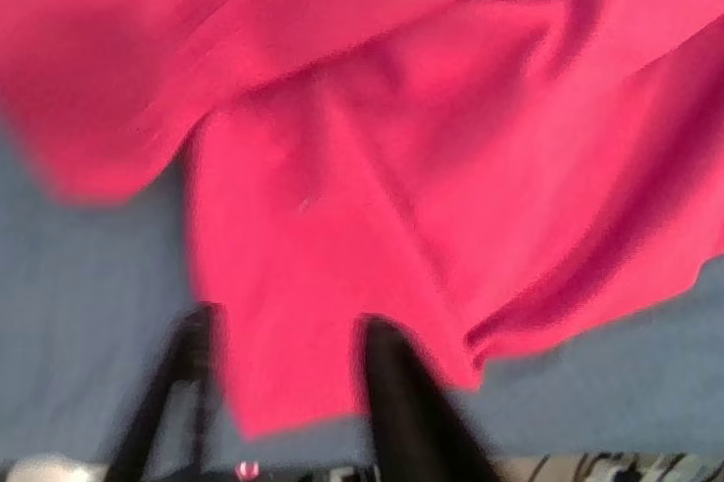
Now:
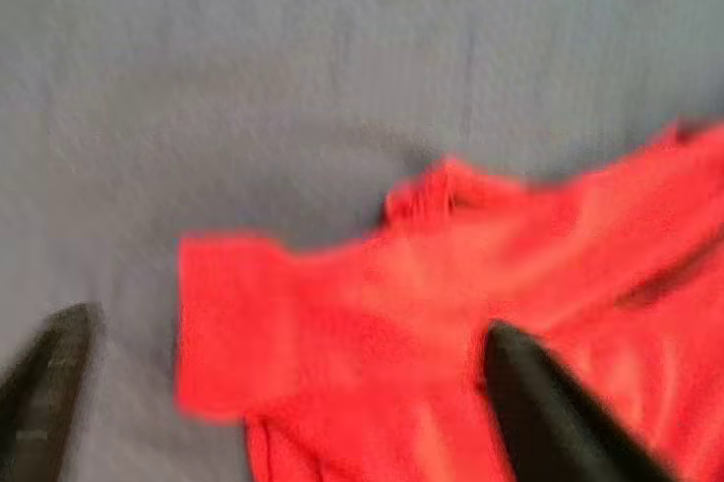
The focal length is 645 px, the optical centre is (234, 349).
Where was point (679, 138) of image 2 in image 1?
out of view
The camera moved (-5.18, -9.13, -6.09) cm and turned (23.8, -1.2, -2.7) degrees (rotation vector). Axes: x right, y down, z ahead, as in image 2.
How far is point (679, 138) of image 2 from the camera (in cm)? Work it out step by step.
Same point in image 1: out of view, so can't triangulate
Depth ≈ 30.8 cm
